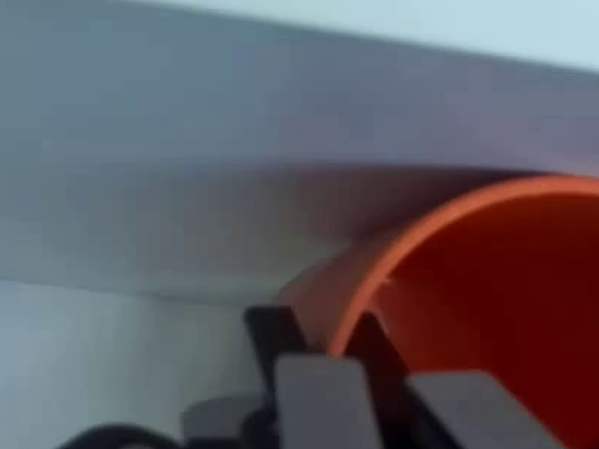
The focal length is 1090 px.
Prompt: Give me the depth of the surface at (184, 64).
A) 5.7 centimeters
B) 12.4 centimeters
Response: B

Prompt: Report the depth value at the surface at (143, 316).
A) 37.6 centimeters
B) 14.3 centimeters
C) 23.2 centimeters
Response: A

Prompt: which is deeper the surface at (252, 248) or the surface at (255, 437)
A) the surface at (255, 437)
B) the surface at (252, 248)
Response: B

Prompt: If I'm looking through this camera, how far away is the surface at (288, 60)?
A) 12.2 centimeters
B) 21.1 centimeters
Response: A

Prompt: Could you check if the surface at (184, 234) is closer to the camera than 40 centimeters?
A) No
B) Yes
Response: B

